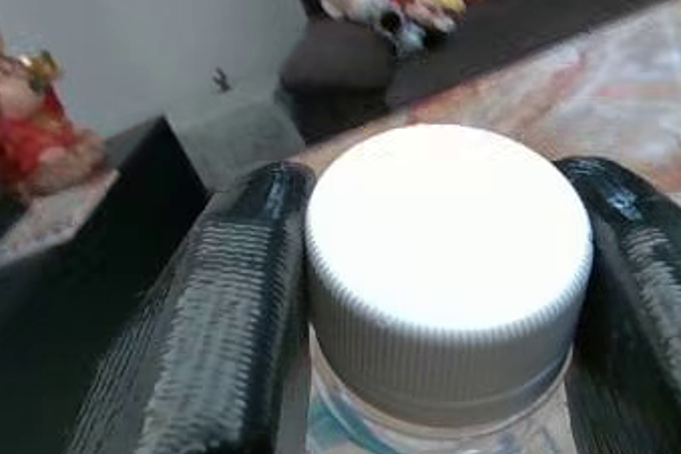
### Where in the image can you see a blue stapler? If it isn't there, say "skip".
skip

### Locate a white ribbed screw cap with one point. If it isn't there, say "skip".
(444, 252)

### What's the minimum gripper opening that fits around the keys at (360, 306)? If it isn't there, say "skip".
skip

